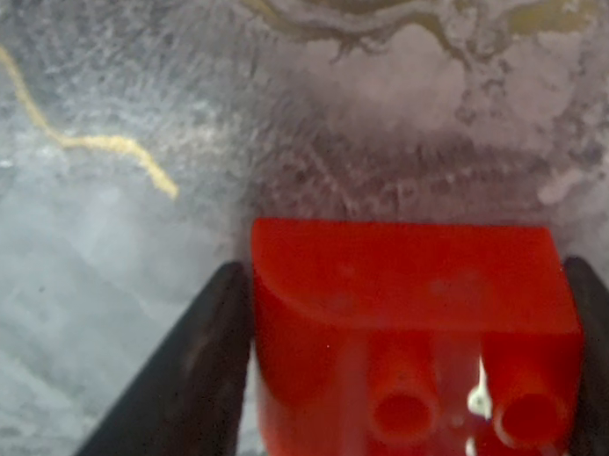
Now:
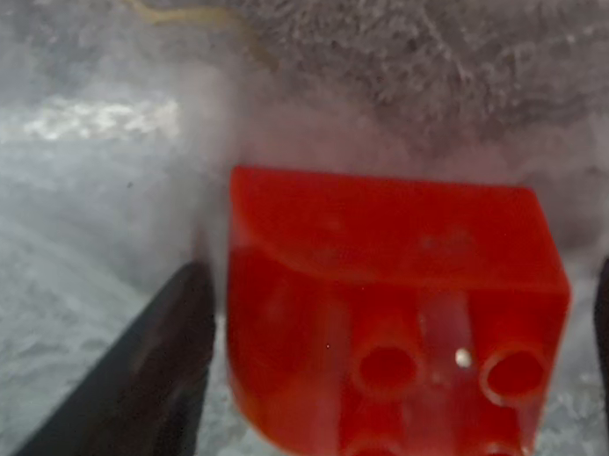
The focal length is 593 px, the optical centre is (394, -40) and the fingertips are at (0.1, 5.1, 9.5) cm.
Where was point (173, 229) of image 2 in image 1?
[82, 331]
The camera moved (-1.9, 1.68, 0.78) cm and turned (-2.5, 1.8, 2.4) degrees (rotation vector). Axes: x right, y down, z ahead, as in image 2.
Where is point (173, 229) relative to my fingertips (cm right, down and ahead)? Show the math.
Match in image 1: (82, 331)
Lens distortion: small
With the camera's turn undone = (82, 331) rotated by (2.5, -1.8, -2.4) degrees = (82, 315)
Disparity in x = 82 - 173 = -91 px
Pixels from centre = 82 - 394 = -312 px
Depth = (focal length * move right - pixels from centre * move ahead) / disparity = (593 * (-1.9) - (-312) * 0.78) / (-91) = (-1126.7 - (-243.36)) / (-91) = -883.34 / (-91) = 9.7 cm
Right of the camera ≈ -3.6 cm
Down from the camera ≈ 4.1 cm
From the fingertips = (right, down, depth) - fingertips = (-3.6, 4.1, 9.7) - (0.1, 5.1, 9.5) = (-3.7, -1.0, 0.2) cm
Would closing now pinch that exact spot? maybe
